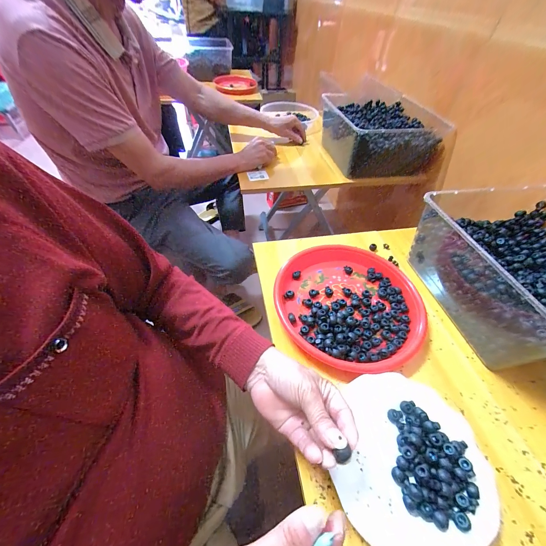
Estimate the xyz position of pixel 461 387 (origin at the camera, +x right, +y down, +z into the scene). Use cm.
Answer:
(28.0, 17.0, 37.1)

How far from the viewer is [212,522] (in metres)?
0.309

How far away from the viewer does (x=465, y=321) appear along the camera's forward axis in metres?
0.418

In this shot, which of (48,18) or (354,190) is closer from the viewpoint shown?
(48,18)

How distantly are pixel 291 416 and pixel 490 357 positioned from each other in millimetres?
326

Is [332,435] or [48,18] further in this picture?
[48,18]

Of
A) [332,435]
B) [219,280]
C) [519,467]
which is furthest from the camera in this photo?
[219,280]

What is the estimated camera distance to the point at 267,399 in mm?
295

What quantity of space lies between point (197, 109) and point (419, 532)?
1124mm

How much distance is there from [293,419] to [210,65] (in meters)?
1.777

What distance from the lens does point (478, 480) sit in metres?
0.282

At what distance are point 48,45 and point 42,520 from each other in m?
0.674

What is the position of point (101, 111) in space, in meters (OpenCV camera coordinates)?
(-0.347, -0.328, 0.505)

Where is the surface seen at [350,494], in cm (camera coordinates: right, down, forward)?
(8.5, 24.3, 27.3)

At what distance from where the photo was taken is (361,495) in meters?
0.276

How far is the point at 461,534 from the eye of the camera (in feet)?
0.850

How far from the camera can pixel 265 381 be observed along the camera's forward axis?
297mm

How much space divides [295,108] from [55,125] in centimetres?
91.2

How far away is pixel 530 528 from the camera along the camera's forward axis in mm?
275

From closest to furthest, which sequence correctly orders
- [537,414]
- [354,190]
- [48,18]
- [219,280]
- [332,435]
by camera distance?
[332,435]
[537,414]
[48,18]
[219,280]
[354,190]

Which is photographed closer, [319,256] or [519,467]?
[519,467]

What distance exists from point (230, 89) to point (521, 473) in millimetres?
1621

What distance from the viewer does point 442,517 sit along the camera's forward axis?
0.263 meters
